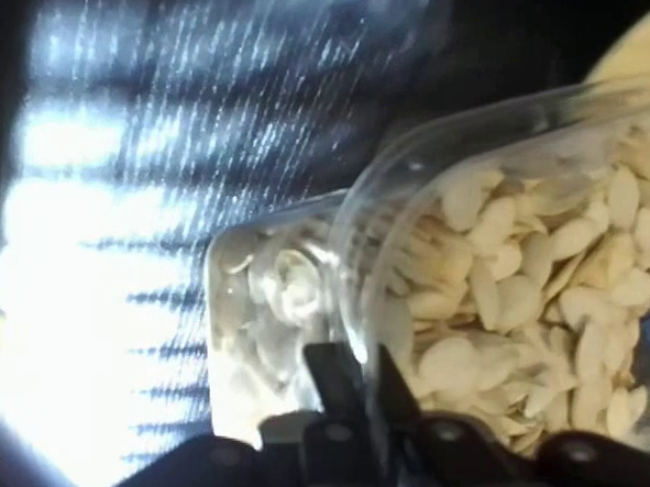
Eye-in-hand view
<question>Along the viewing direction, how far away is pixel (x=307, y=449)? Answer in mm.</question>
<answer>122 millimetres</answer>
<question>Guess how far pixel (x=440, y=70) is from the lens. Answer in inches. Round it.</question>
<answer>13 inches</answer>
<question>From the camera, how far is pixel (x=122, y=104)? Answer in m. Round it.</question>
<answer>0.32 metres</answer>
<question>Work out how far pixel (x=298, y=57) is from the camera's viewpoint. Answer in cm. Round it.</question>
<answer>32 centimetres</answer>
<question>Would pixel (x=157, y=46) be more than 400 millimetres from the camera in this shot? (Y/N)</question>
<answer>N</answer>
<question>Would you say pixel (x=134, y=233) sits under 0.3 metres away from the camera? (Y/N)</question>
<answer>N</answer>
